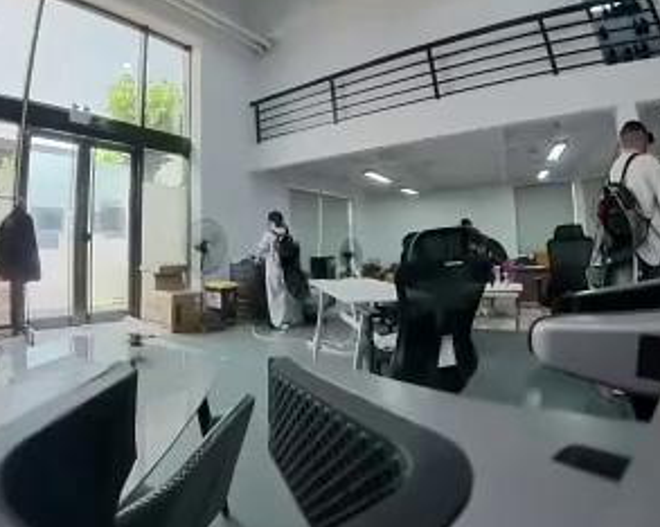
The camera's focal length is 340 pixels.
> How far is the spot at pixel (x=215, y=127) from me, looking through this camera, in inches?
About 200.5 in.
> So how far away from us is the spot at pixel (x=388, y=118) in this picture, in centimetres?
About 488.4 cm.
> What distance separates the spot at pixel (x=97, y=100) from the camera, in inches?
About 135.9 in.
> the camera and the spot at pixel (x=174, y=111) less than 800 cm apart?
Yep.
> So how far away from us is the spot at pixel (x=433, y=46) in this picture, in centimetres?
About 429.8 cm.
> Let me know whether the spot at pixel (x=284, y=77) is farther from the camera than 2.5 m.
Yep.
